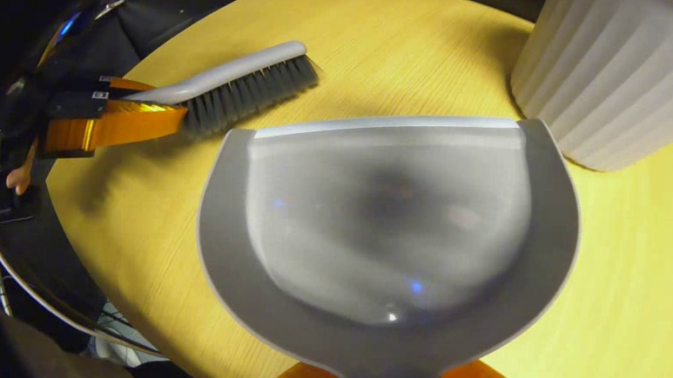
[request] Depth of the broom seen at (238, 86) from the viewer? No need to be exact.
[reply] approx. 9in
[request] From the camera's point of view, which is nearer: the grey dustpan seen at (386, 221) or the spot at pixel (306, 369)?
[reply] the spot at pixel (306, 369)
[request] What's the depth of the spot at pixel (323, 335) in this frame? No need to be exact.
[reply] approx. 5in
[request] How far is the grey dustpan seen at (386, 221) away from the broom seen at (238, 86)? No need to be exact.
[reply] approx. 8in
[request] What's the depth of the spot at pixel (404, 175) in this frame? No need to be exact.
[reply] approx. 7in
